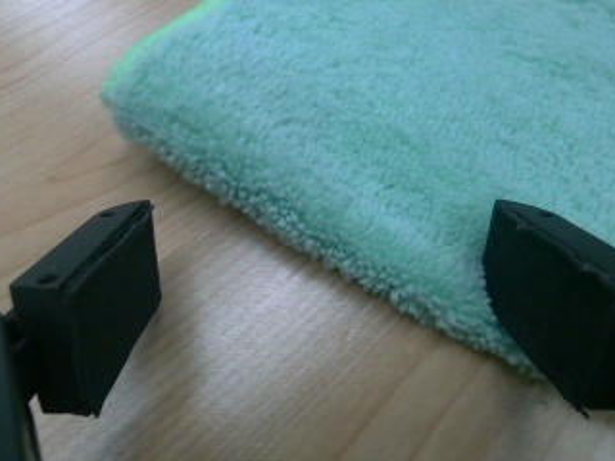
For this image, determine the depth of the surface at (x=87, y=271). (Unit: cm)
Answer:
6.4cm
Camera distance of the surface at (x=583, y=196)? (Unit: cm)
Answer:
9.9cm
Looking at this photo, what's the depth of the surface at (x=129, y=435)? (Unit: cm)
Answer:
8.9cm
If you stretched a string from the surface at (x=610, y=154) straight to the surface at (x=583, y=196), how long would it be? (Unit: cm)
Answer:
1.6cm
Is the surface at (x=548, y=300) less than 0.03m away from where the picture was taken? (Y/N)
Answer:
N
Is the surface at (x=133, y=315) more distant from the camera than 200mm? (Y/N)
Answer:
N
